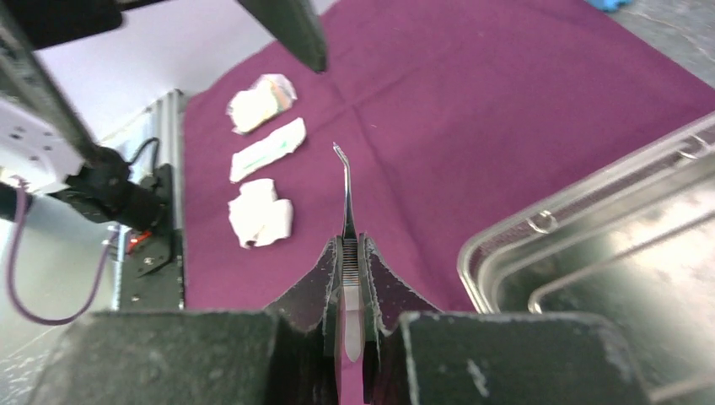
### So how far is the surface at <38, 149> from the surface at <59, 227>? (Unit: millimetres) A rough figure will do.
360

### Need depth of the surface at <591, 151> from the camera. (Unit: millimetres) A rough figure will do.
342

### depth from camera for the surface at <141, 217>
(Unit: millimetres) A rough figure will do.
529

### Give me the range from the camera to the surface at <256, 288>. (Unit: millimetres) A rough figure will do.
432

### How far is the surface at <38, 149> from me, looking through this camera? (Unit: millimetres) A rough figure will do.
410

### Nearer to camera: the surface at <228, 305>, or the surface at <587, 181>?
surface at <587, 181>

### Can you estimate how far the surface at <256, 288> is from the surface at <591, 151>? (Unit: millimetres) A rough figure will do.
383

